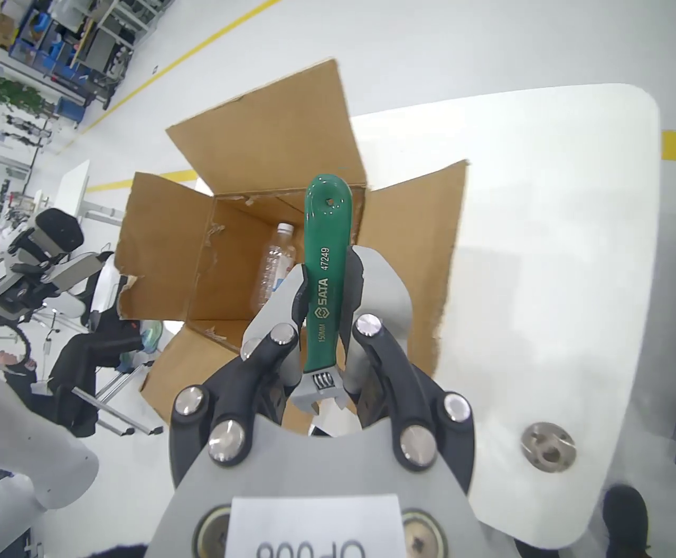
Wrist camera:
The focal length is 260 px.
The breadth of the round metal flange at (x=548, y=447) is about 6 cm.
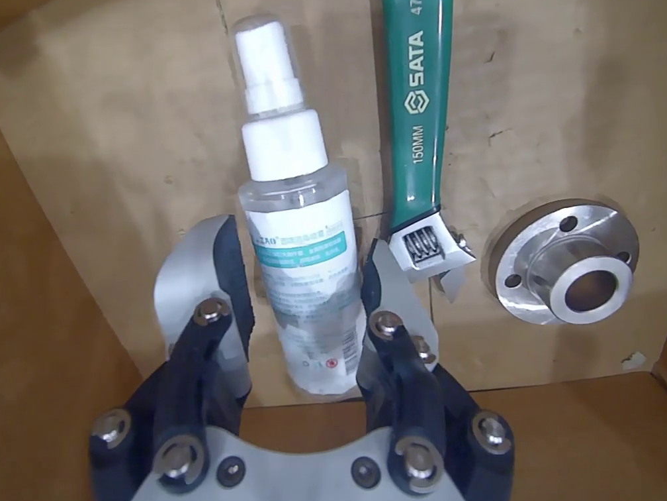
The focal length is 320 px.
The breadth of the steel flange at (x=563, y=271) is about 6 cm.
